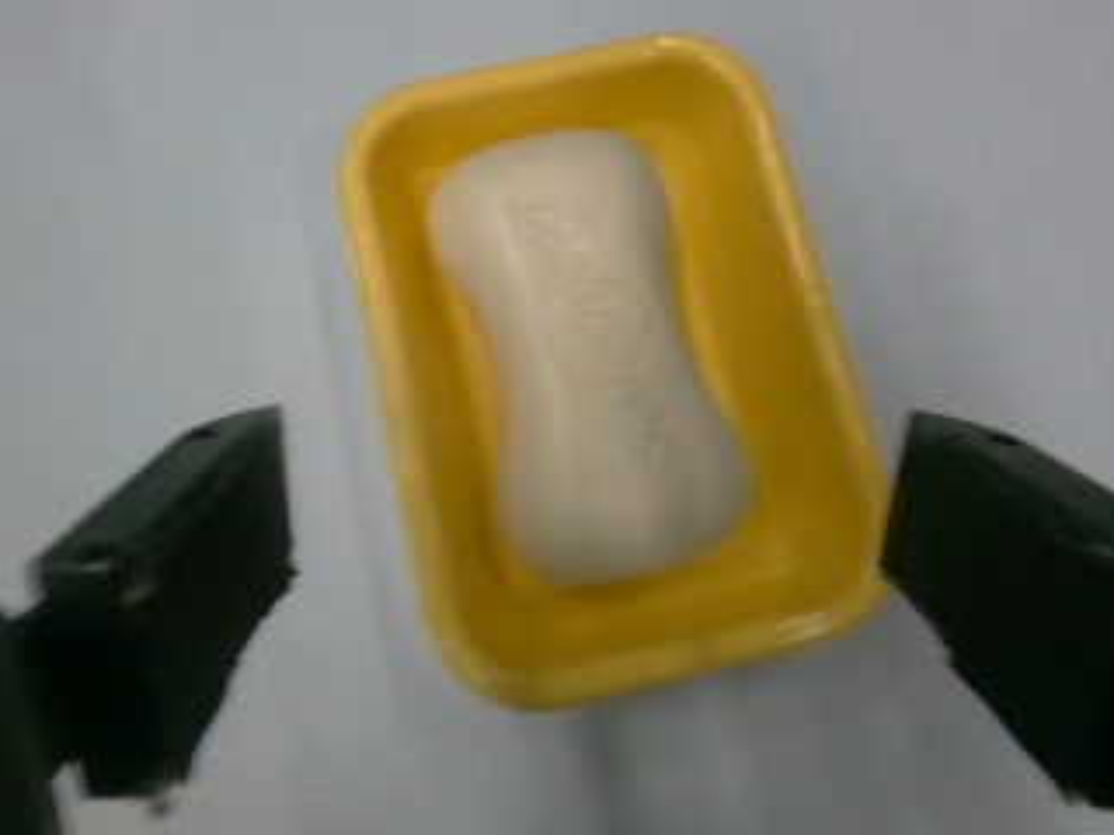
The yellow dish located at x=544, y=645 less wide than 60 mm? no
